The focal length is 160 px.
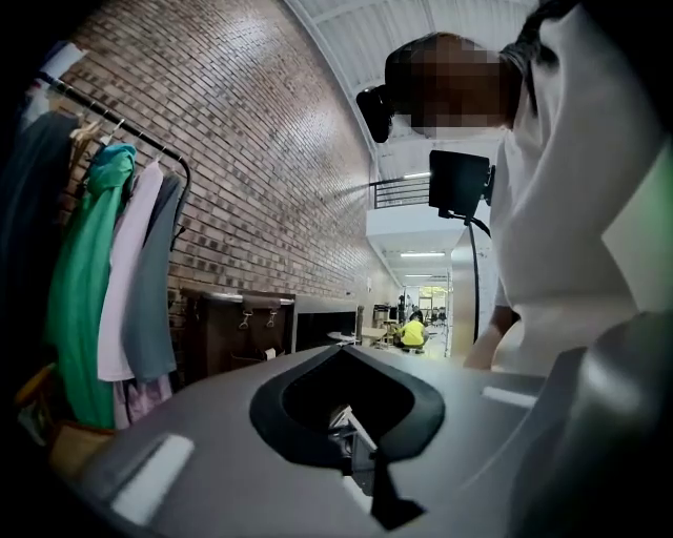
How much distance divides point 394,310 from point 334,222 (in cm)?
319.3

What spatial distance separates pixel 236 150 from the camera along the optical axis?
2.513ft

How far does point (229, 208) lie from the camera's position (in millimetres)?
789

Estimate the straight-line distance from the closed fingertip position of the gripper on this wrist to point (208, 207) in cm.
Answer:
97.2

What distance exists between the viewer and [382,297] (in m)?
4.844

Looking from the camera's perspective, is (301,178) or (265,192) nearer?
(265,192)

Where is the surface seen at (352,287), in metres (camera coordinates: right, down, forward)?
(0.227, 0.323, 2.535)

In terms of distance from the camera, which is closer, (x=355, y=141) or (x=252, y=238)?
(x=252, y=238)

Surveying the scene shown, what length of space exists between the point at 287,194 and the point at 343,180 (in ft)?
4.352

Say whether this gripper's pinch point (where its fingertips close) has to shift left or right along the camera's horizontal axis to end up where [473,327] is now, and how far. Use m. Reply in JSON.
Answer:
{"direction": "right", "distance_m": 1.060}

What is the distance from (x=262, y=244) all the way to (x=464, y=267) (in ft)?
5.871

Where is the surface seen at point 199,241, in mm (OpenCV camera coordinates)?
(-703, -133, 643)

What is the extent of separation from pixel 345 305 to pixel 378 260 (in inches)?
133.35

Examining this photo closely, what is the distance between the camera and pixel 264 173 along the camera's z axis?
995 mm

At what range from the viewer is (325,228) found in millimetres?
1772

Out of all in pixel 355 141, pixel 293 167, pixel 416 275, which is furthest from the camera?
pixel 416 275

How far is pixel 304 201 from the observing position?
1430mm

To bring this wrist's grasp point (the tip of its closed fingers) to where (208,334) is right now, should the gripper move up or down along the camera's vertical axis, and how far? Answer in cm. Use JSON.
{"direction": "down", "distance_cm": 12.9}

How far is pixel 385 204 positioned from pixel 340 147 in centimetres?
177.1

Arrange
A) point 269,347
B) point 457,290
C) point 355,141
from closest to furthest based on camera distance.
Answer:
point 269,347 < point 457,290 < point 355,141

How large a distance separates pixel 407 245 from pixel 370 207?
1231mm

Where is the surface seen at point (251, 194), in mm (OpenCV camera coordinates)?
(-575, -482, 920)

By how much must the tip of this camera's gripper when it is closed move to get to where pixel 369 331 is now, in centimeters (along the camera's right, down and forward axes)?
(37.1, 73.4, 173.5)

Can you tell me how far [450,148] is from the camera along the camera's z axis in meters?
3.370

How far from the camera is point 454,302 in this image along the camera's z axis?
1621 millimetres

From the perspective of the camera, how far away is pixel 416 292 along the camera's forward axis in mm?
5157

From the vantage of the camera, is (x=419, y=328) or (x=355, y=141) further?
(x=419, y=328)
